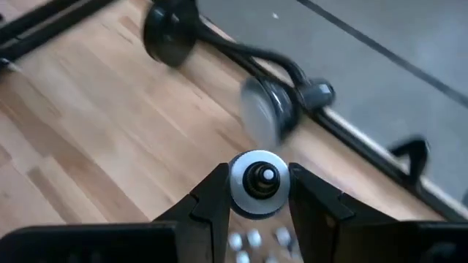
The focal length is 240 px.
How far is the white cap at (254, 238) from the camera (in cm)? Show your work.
True size: about 2.4 cm
Opposite edges: (254, 229), (254, 247)
Size in the image = 247 - 229 = 18 px
Depth = focal length * true size / size in the image = 240 * 2.4 / 18 = 32.0 cm
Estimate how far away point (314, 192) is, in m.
0.075
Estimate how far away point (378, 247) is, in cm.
4.5
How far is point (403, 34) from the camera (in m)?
1.674
